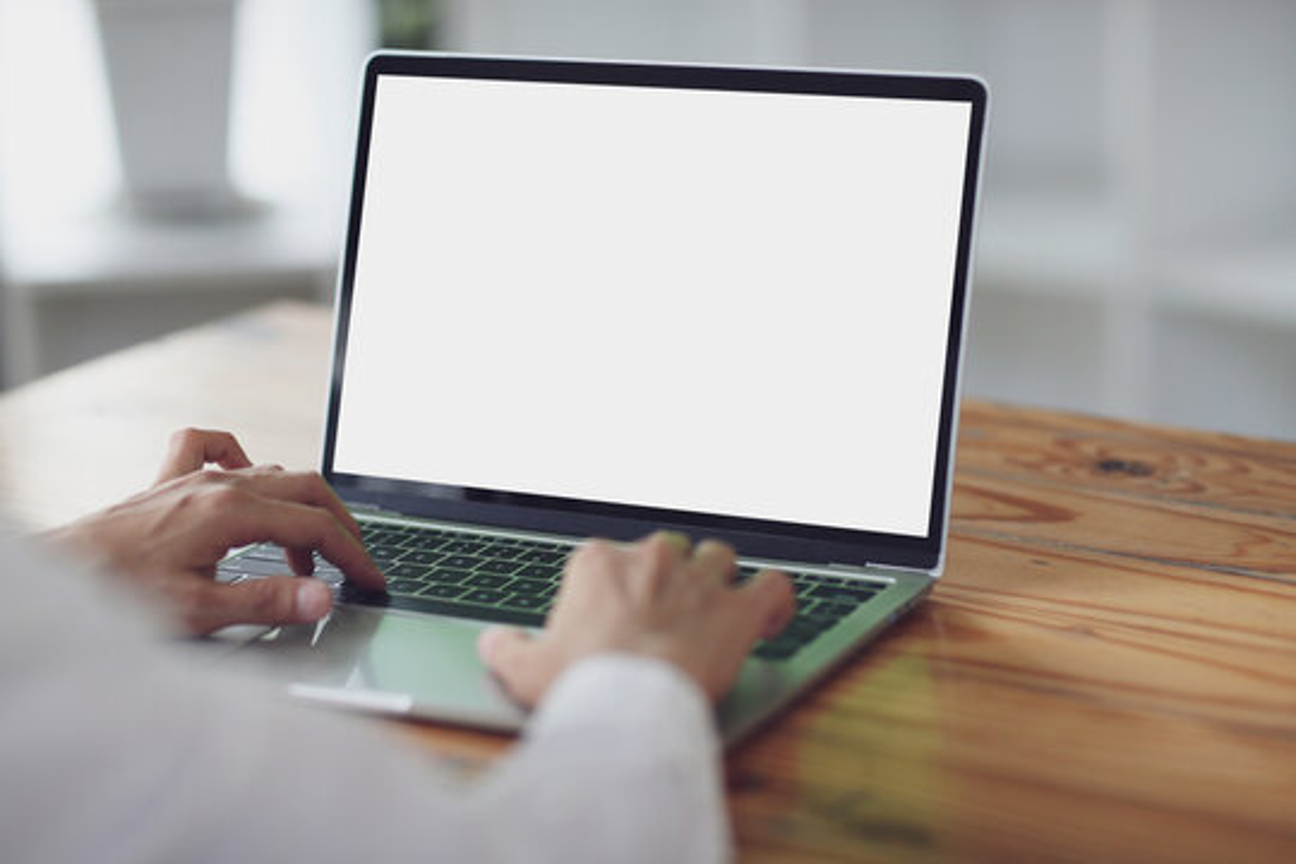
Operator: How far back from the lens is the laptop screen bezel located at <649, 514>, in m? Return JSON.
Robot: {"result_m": 1.049}
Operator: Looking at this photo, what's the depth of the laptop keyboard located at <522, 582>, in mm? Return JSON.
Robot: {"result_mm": 991}
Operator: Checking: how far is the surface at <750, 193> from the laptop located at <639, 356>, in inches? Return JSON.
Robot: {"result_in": 3.5}
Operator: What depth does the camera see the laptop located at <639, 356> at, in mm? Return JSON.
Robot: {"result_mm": 1063}
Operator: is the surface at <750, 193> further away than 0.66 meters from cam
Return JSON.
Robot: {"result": true}
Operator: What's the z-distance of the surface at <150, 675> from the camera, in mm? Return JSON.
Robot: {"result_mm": 697}
